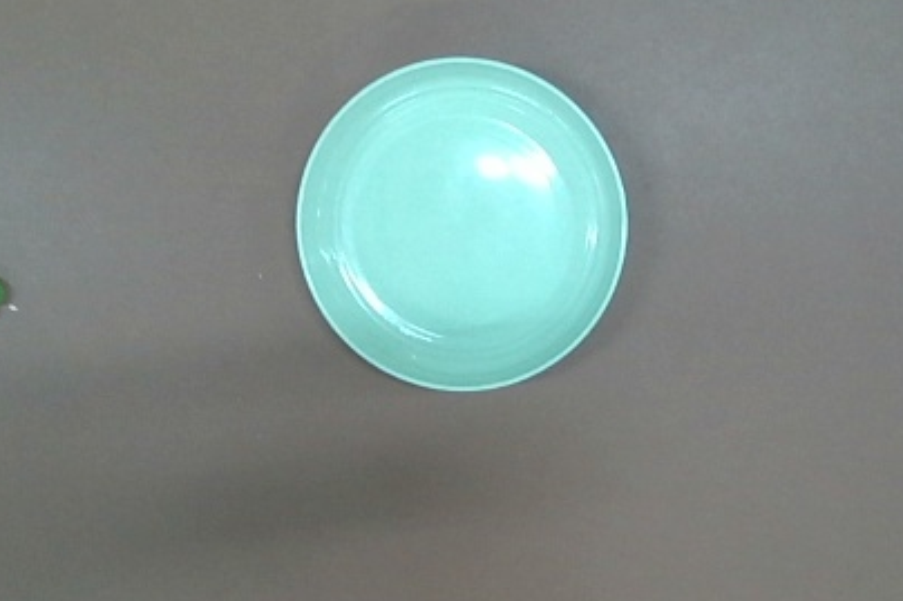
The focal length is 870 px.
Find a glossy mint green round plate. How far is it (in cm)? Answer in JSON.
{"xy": [461, 215], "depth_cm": 53.3}
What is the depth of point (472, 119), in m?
0.524
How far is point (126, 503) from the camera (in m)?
0.571
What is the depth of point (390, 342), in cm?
53.8
